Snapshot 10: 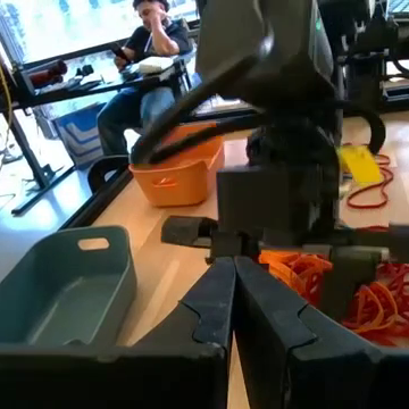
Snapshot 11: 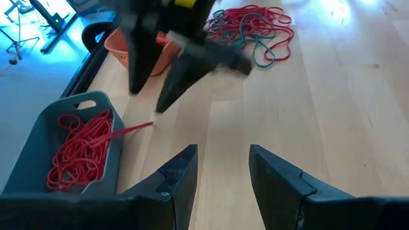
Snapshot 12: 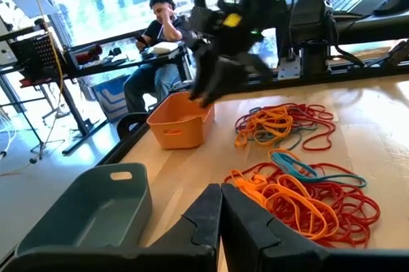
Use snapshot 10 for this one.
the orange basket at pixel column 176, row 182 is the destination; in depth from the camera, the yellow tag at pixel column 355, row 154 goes farther
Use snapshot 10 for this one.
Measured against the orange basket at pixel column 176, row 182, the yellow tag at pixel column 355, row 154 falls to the right in the image.
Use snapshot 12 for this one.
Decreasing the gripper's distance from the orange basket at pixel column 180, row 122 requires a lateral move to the left.
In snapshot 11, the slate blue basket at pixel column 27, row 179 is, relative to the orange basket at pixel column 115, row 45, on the left.
